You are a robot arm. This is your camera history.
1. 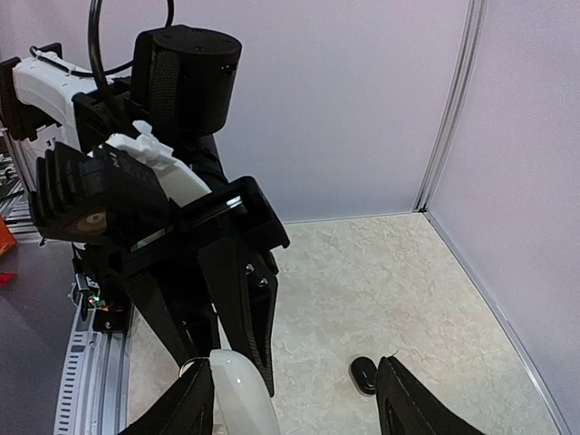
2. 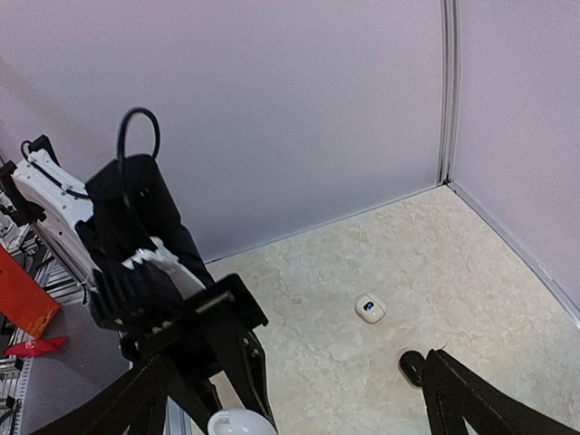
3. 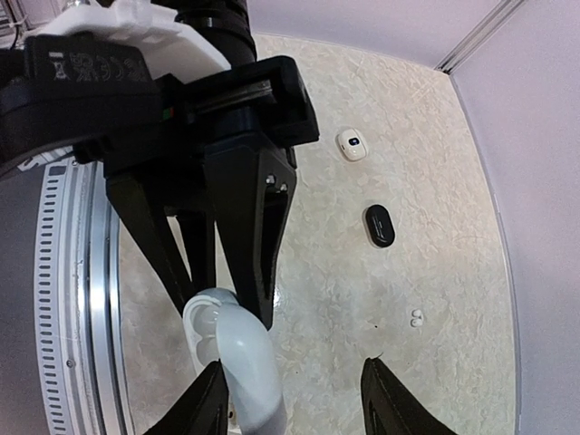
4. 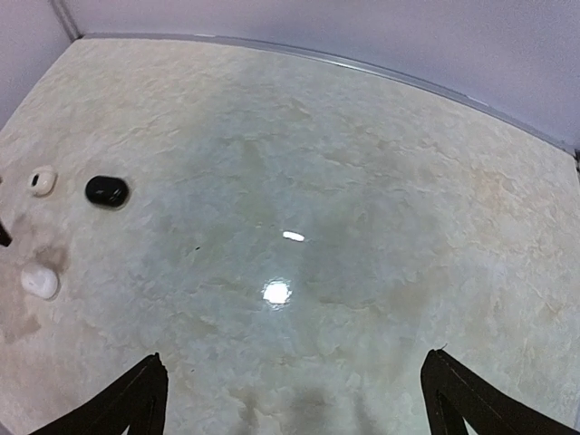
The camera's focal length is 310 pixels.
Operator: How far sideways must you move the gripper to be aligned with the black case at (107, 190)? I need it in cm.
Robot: left 23.3 centimeters
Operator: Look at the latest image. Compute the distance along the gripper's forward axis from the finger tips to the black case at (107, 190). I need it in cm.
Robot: 26.4 centimeters
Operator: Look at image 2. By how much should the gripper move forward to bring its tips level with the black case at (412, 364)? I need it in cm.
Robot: 21.7 centimeters
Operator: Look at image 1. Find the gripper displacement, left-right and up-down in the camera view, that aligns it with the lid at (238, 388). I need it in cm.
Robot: left 2.0 centimeters / down 0.9 centimeters
